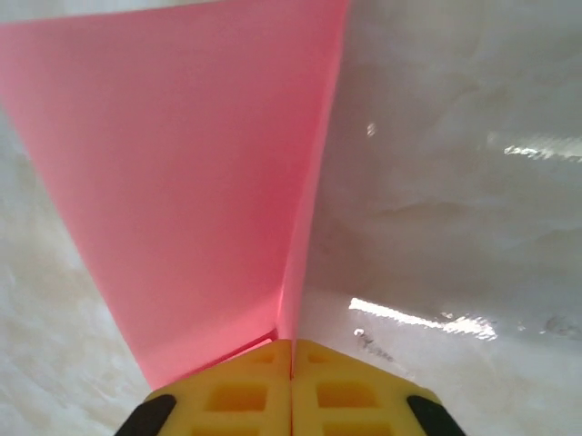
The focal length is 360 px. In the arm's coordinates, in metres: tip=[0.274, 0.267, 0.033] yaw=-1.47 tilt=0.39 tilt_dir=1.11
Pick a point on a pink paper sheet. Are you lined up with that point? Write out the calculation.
Pink paper sheet: pixel (170, 124)
Going straight down, the gripper lands at: (318, 313)
Offset right in the picture ≈ -0.051 m
Offset up in the picture ≈ 0.059 m
Picture right, in the arm's axes = (cos(yaw), sin(yaw)) = (cos(-1.47), sin(-1.47)) = (0.101, -0.995)
Picture up, in the arm's axes = (-sin(yaw), cos(yaw)) = (0.995, 0.101)
Move = offset right * picture right + offset up * picture up = -0.051 * (0.101, -0.995) + 0.059 * (0.995, 0.101) = (0.054, 0.057) m
Target = tip + move = (0.274, 0.267) + (0.054, 0.057) = (0.328, 0.324) m
Length of the move = sqrt(0.054^2 + 0.057^2) = 0.079 m
Lined up (within 0.02 m)? 0.079 >= 0.02, so no
